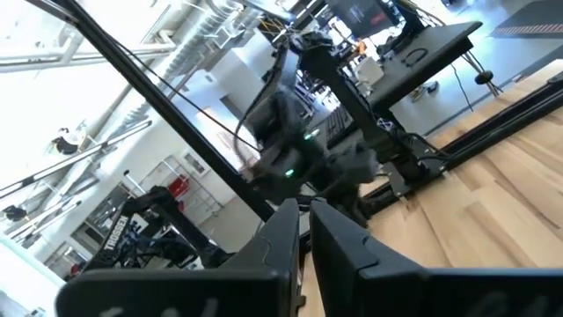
(1) Tell me if the point at [438, 105] is farther away than the point at [66, 201].
Solution: no
(2) What's the straight distance from the point at [66, 201] over to the point at [201, 89] in m? No need to be exact.
Solution: 2.8 m
(3) What is the depth value of the point at [528, 202] in m? No need to be exact.
Solution: 0.4 m
